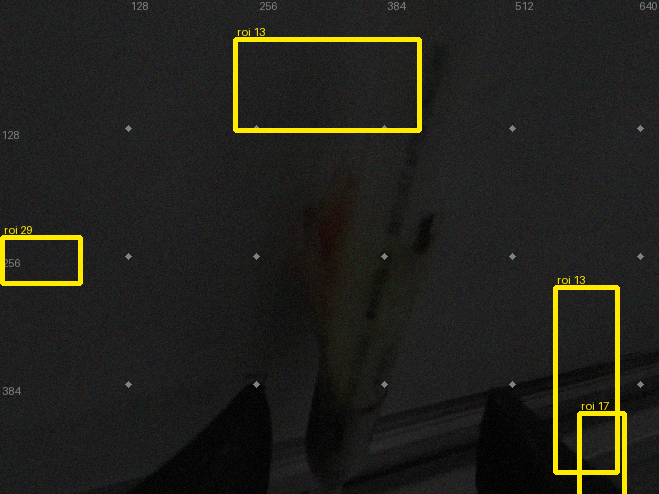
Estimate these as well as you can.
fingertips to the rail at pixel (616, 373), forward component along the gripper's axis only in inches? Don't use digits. four inches
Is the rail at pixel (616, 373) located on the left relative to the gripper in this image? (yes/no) no
